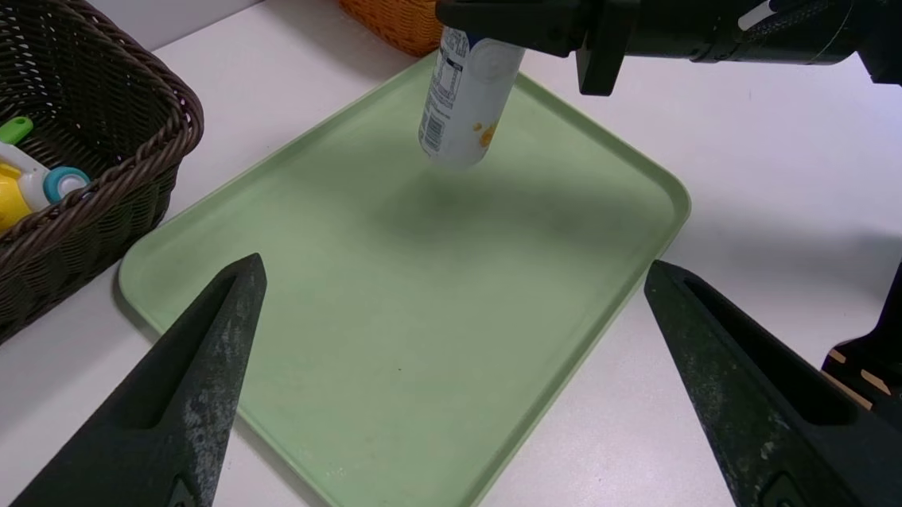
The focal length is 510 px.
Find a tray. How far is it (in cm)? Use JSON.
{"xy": [456, 276], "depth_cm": 37.0}
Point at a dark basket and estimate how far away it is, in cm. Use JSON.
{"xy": [31, 58], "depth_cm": 33.8}
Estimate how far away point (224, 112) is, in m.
0.422
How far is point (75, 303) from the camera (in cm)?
32.5
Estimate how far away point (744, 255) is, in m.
0.423
